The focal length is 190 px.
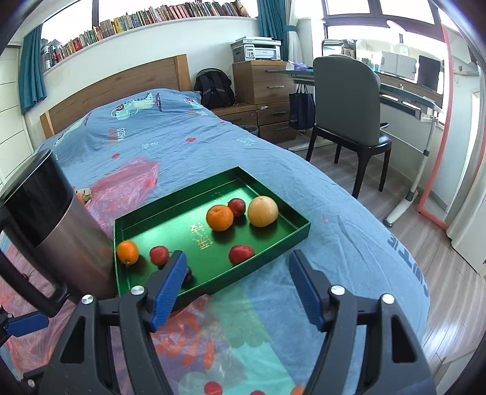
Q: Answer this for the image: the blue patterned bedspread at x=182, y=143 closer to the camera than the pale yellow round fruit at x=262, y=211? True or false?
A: false
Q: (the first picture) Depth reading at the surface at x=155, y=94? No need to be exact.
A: 111 cm
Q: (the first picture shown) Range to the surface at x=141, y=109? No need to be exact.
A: 102 cm
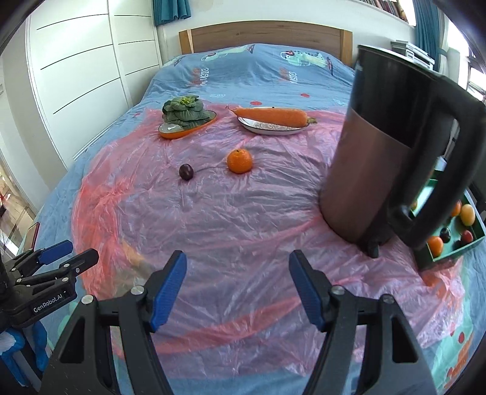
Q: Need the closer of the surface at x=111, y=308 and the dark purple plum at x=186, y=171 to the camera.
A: the surface at x=111, y=308
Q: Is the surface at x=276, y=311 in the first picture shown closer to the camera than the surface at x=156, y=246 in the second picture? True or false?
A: true
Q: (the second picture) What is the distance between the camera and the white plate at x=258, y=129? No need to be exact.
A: 40 cm
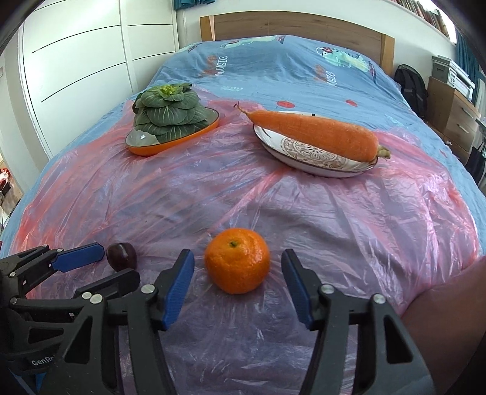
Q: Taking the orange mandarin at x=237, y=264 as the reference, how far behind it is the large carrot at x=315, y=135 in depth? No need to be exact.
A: 10 cm
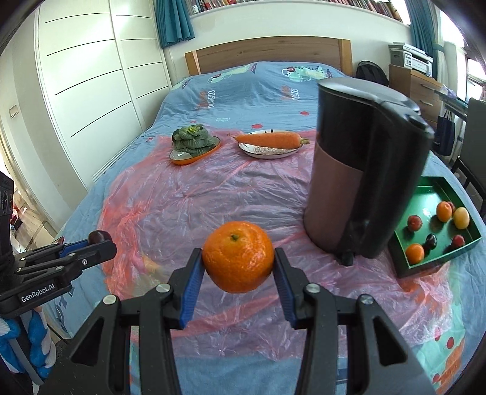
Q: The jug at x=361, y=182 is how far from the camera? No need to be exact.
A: 17 cm
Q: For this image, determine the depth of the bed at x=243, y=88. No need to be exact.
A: 99 cm
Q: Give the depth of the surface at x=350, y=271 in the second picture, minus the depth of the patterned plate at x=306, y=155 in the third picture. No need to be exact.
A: -4 cm
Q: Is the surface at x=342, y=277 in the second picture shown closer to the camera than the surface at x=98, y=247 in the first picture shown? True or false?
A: true
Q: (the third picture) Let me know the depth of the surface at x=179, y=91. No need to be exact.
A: 24 cm
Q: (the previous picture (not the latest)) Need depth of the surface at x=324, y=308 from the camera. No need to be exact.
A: 6 cm
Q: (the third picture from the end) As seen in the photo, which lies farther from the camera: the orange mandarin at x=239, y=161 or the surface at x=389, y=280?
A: the orange mandarin at x=239, y=161
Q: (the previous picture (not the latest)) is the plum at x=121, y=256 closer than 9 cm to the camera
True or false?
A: false
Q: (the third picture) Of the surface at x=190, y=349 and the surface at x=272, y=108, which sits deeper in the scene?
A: the surface at x=272, y=108
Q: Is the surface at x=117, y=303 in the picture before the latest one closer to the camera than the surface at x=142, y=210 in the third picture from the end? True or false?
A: true
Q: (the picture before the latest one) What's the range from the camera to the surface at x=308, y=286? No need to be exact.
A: 8 cm
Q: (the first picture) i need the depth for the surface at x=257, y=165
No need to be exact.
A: 46 cm
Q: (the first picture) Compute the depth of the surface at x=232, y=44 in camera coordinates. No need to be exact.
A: 134 cm
